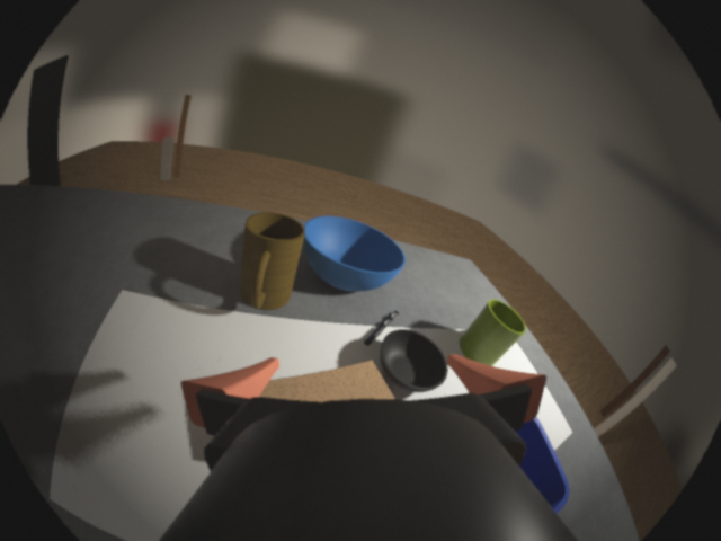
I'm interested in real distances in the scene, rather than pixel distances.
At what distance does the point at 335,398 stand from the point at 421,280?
13.41 inches

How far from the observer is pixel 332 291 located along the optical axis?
358mm

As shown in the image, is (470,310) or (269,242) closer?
(269,242)

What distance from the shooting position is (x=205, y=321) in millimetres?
229

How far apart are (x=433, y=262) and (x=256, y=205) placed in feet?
6.29

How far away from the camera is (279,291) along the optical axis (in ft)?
0.90

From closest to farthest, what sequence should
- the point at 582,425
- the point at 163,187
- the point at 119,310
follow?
the point at 119,310 < the point at 582,425 < the point at 163,187

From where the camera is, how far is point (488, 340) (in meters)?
0.30

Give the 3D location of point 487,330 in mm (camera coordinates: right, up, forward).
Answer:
(178, -85, 301)

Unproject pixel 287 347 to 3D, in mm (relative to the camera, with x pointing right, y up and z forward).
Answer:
(-79, -84, 248)

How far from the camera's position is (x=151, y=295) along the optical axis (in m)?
0.22

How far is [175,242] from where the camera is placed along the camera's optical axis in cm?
30.9

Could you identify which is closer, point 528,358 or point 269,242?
point 269,242

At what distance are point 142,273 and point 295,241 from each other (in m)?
0.23

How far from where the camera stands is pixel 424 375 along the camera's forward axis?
0.27m

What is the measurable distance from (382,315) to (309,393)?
7.37 inches

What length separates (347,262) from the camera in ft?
1.41
